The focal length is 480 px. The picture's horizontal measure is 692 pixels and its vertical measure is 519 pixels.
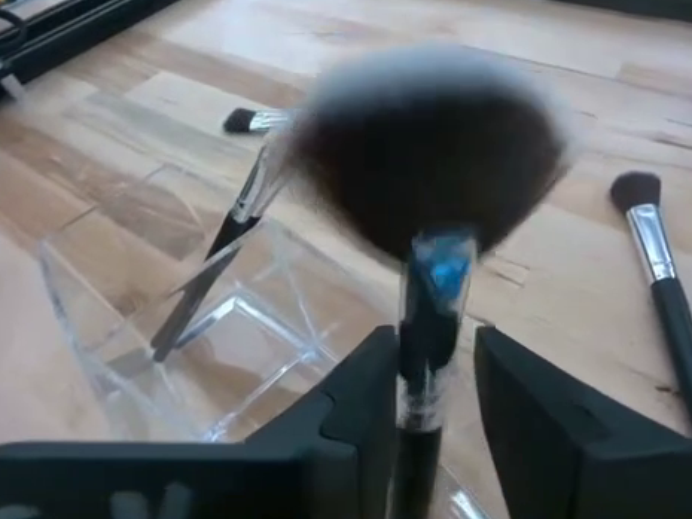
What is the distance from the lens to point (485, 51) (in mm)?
344

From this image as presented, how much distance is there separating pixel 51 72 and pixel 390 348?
1.523 feet

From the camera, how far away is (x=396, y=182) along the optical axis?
0.09 m

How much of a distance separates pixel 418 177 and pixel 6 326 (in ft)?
0.82

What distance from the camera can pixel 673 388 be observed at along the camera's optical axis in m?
0.17

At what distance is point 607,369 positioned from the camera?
18.1 cm

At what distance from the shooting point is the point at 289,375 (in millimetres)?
207

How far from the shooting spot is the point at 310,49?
1.266 feet

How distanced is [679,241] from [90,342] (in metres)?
0.28

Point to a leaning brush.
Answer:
(231, 237)

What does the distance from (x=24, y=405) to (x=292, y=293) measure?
125 millimetres

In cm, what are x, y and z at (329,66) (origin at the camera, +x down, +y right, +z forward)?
(-14.5, -1.1, 36.5)

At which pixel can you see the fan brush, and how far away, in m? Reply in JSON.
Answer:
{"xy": [426, 155], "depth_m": 0.090}

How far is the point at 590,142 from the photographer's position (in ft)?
0.87

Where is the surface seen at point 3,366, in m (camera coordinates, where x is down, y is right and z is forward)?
(0.050, -0.159, 0.239)

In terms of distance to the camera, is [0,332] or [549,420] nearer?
[549,420]

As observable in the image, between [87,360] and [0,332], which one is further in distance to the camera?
[0,332]

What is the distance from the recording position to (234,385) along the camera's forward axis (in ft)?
0.69

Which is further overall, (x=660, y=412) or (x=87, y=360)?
(x=87, y=360)
